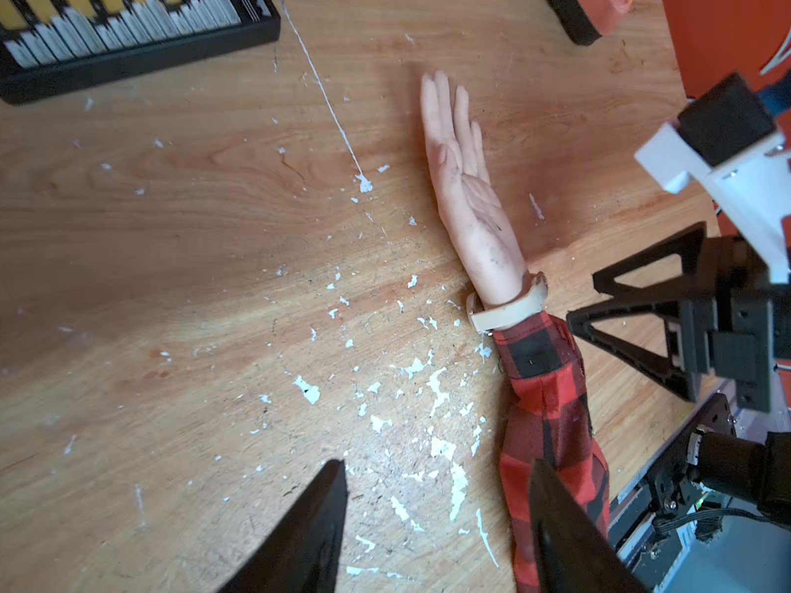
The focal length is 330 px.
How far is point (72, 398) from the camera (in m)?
0.163
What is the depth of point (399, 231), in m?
0.256
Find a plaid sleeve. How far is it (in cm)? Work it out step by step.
Location: (549, 431)
Edge pixels: (500, 458), (597, 444)
Size in the image = √((597 - 500)² + (458 - 444)²) = 98 px
Physical size ≈ 7.4 cm
Depth = focal length × physical size / size in the image = 330 × 7.4 / 98 = 24.9 cm
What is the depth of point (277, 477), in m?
0.202
